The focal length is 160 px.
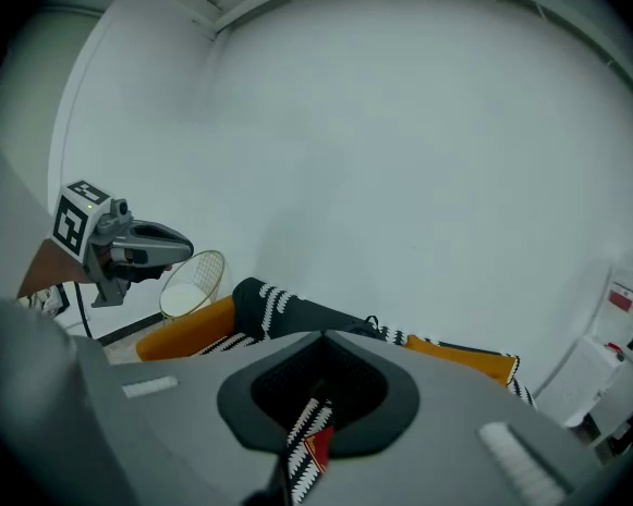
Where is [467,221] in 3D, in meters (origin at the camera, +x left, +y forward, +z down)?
(-0.605, 0.508, -0.129)

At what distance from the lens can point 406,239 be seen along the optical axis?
641mm

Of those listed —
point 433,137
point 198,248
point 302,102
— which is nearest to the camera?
point 433,137

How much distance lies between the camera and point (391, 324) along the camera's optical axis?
727 millimetres

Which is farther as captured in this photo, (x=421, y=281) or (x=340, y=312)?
(x=340, y=312)

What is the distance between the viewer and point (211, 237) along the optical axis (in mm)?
1195

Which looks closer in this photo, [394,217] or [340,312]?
[394,217]

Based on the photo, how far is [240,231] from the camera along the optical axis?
1055 millimetres

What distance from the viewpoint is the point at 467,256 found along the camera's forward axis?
52.7cm

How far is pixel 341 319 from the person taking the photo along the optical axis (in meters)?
0.838

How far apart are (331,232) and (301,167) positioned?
0.380m

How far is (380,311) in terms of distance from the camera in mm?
744

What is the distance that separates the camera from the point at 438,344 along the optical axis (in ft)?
2.018

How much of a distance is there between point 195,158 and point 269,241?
3.793 ft

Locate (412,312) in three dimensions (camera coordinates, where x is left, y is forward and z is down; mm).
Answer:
(-443, 672, 281)

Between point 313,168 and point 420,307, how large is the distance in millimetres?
845

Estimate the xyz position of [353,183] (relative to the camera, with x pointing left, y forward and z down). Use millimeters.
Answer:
(-166, 706, -318)

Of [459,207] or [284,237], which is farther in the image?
[284,237]

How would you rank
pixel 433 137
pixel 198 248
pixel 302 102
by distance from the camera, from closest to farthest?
pixel 433 137, pixel 302 102, pixel 198 248

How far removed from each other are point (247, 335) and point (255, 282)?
0.395 meters

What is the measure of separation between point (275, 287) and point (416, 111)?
1.186 metres

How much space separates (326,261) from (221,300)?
776 mm

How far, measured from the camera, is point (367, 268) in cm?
73.9
